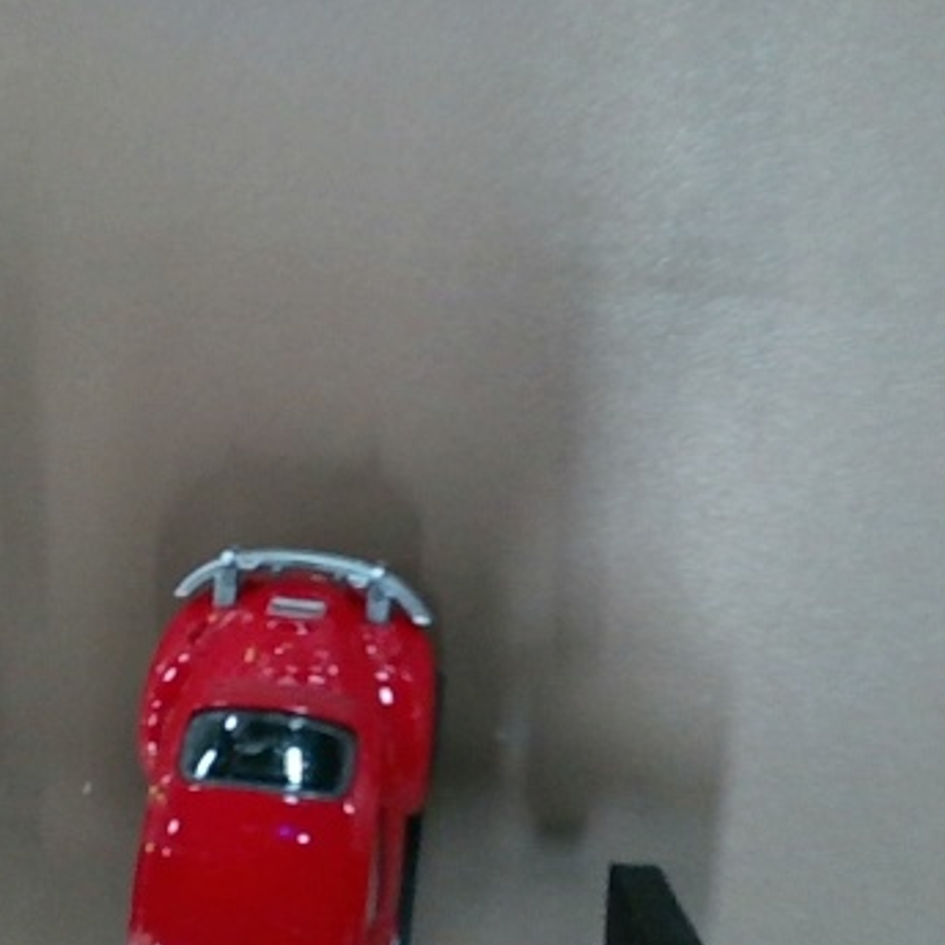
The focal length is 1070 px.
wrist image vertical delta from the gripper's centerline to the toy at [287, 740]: Up 3.3 centimetres
